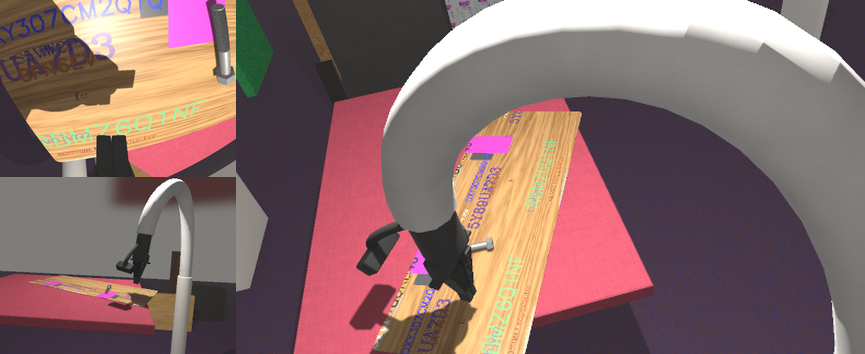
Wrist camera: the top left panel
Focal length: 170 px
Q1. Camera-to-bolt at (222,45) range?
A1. 12.2 cm

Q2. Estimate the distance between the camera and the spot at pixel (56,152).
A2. 18.7 cm

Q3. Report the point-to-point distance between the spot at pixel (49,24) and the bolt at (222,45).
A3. 13.4 cm

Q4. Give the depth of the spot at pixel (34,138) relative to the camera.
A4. 142.0 cm

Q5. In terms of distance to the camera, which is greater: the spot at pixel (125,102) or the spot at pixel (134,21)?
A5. the spot at pixel (125,102)

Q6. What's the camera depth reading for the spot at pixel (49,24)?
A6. 10.1 cm

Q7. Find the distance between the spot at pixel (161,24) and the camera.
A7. 11.7 cm

